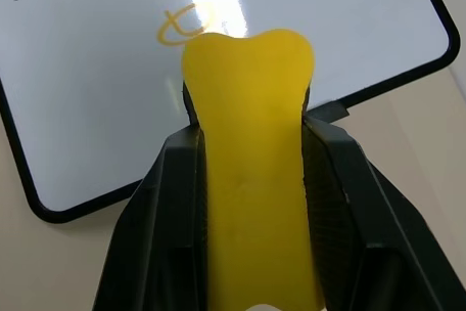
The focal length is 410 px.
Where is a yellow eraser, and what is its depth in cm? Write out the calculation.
Pixel: (248, 79)
Edge pixels: (247, 38), (258, 304)
Size in the image = sqrt((258 - 247)^2 + (304 - 38)^2) = 266 px
Actual size ≈ 6.0 cm
Distance from the camera = focal length * actual size / size in the image = 410 * 6.0 / 266 = 9.2 cm
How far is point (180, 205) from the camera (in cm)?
6.6
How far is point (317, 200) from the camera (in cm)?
7.8
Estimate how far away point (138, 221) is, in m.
0.066
